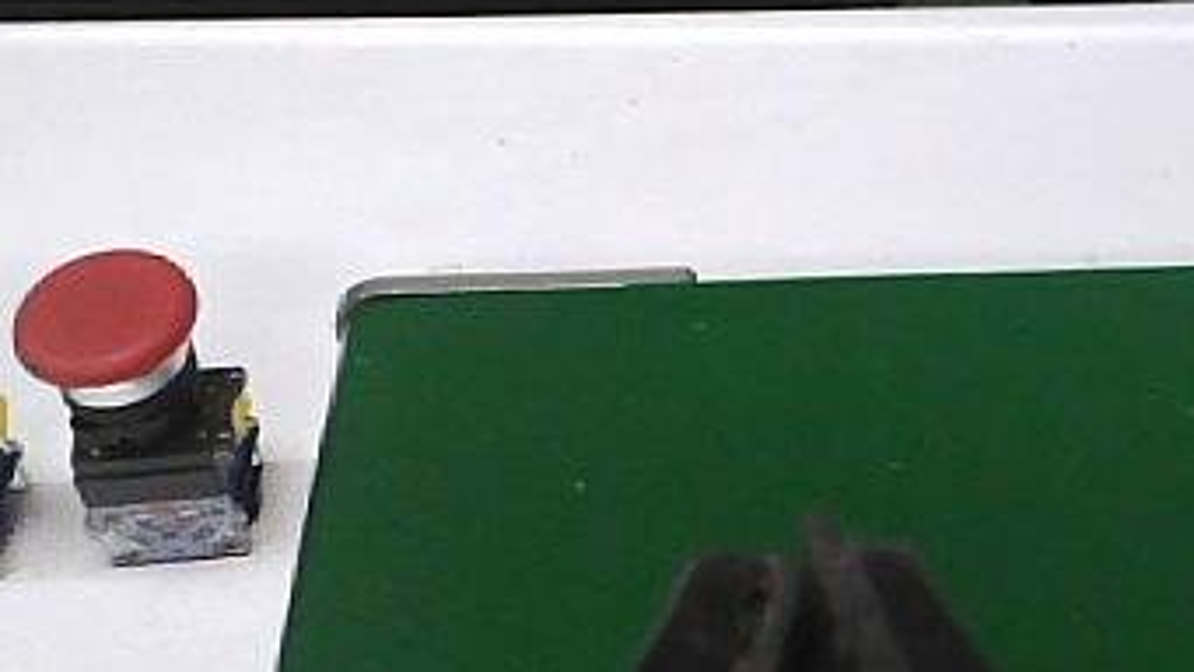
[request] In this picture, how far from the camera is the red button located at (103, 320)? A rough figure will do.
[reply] 37 cm
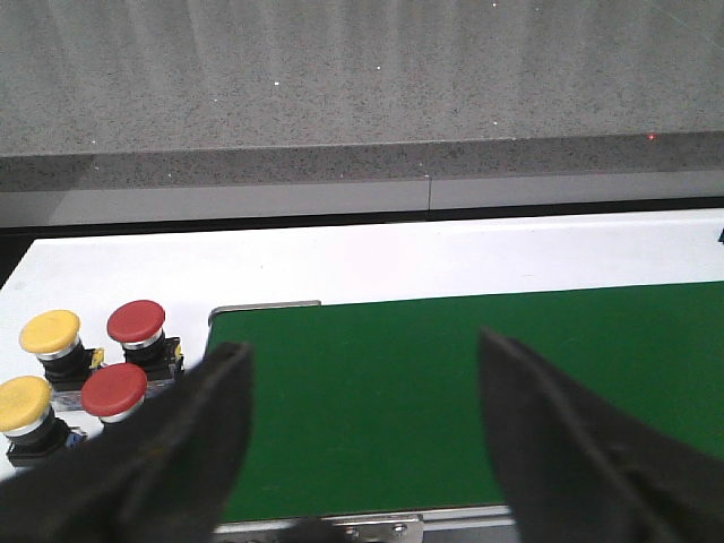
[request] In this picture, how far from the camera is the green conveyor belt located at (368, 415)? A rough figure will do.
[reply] 33 cm
